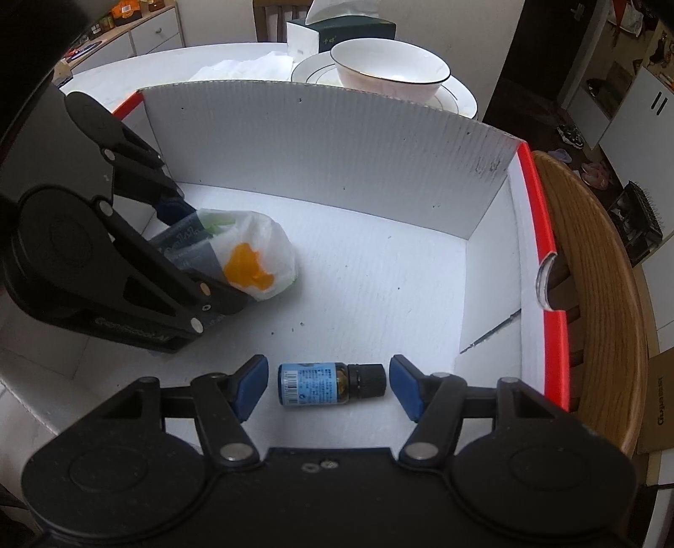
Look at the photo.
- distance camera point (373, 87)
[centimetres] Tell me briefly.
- From the viewpoint of this photo, point (373, 87) is 22.9 centimetres away.
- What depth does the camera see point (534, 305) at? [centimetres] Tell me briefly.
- From where the picture was taken, point (534, 305) is about 11.6 centimetres away.
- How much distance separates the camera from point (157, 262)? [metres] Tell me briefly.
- In this image, the depth of point (157, 262) is roughly 0.111 metres.
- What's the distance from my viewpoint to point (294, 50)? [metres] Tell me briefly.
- In camera coordinates, point (294, 50) has a depth of 0.368 metres.
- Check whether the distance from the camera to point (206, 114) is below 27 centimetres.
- yes
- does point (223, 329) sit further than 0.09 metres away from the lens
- yes
